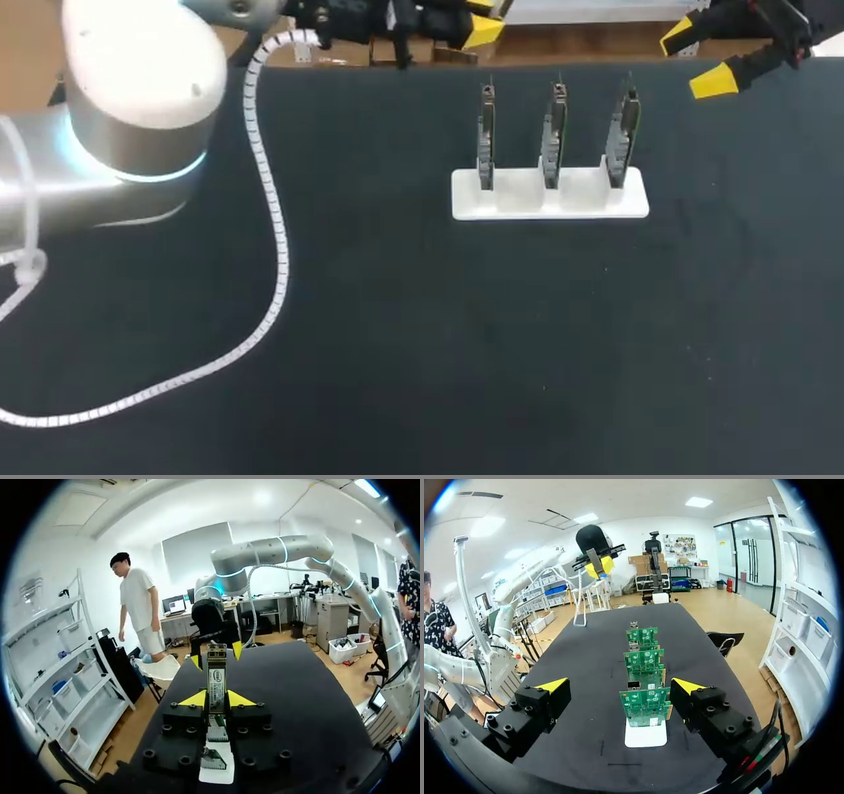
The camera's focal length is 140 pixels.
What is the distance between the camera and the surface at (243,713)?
7.3 cm
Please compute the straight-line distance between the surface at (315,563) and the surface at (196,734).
61.6 cm
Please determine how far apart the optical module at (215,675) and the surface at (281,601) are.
290.1 cm
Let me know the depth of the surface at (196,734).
6.2 cm
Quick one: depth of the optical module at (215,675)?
10.2 cm
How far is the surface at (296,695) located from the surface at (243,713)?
41.4 cm
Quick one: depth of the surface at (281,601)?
254.5 cm
